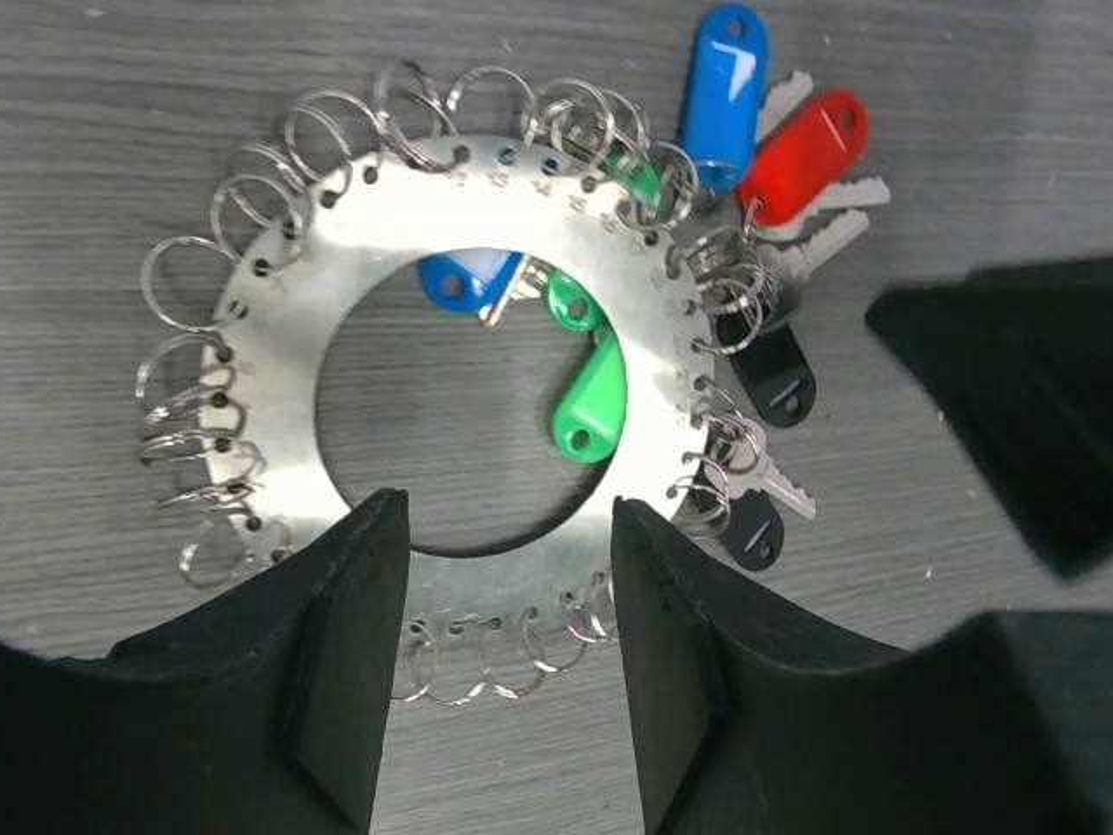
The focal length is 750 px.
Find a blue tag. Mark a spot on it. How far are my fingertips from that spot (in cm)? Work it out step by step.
Where the fingertips would meet: at (507, 512), depth ≈ 14.9 cm
Blue tag: at (724, 72), depth ≈ 19.8 cm
Forward = object depth - fingertip depth = 19.8 - 14.9 = 4.9 cm
Right of the fingertips ≈ 5.7 cm
Down from the fingertips ≈ -11.1 cm
Straight-line distance = √(forward² + right² + down²) = √(4.9² + 5.7² + (-11.1)²) = 13.4 cm
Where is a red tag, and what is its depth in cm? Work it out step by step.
Location: (811, 146)
Edge pixels: (758, 201), (862, 101)
Apparent size = √((862 - 758)² + (201 - 101)²) = 144 px
True size ≈ 4.3 cm
Distance = focal length × true size / apparent size = 750 × 4.3 / 144 = 22.4 cm
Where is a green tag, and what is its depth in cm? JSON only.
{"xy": [592, 397], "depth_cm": 20.9}
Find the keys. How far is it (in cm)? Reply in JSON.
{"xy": [781, 373], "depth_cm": 23.2}
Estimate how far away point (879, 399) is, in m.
0.25
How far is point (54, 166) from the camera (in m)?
0.16
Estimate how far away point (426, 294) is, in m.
0.20
